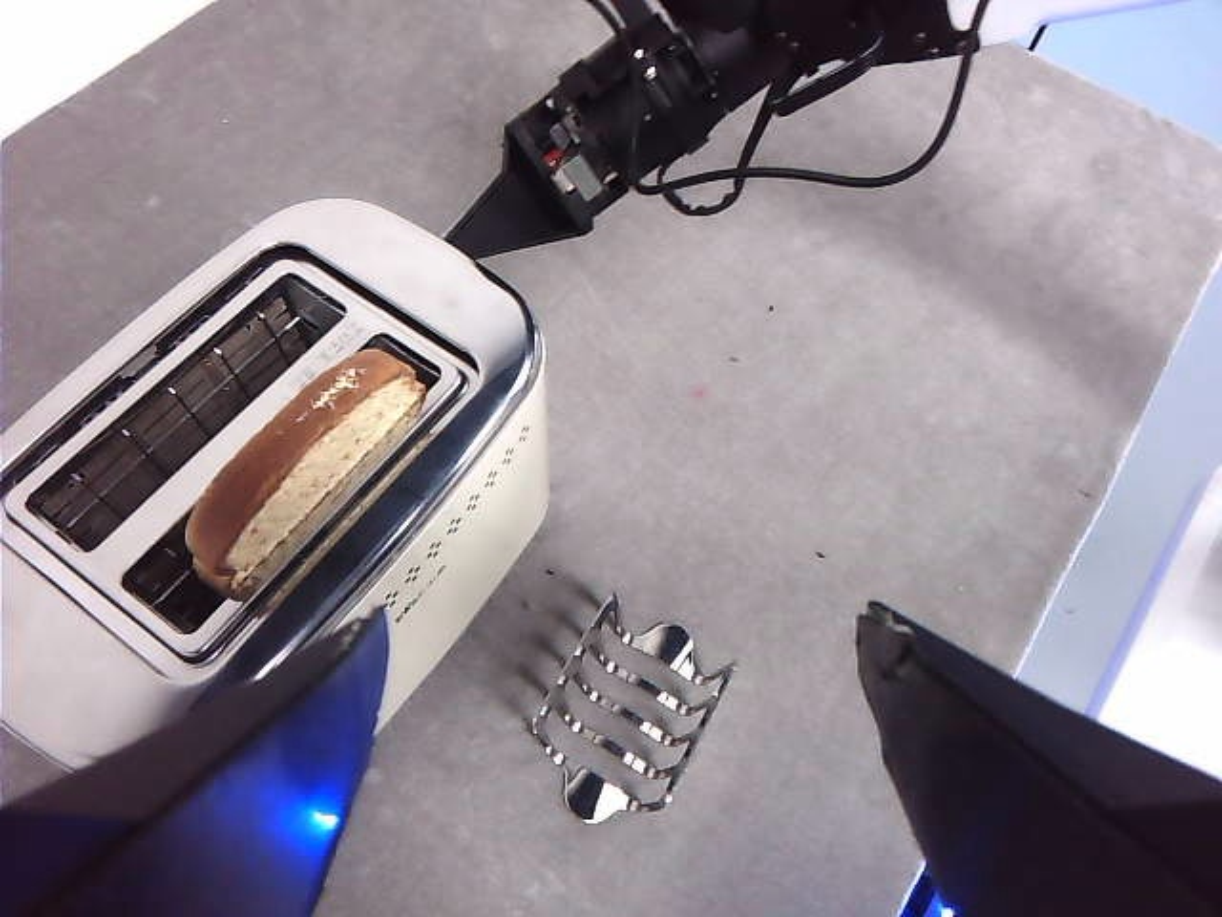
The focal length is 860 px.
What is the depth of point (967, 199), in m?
0.673
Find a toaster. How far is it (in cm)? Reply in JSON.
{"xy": [121, 639], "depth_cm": 31.0}
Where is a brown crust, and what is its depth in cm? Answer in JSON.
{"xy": [252, 476], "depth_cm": 29.3}
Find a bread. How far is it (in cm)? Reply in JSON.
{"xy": [298, 467], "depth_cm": 30.1}
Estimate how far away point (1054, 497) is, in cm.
55.8
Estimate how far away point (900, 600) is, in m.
0.521
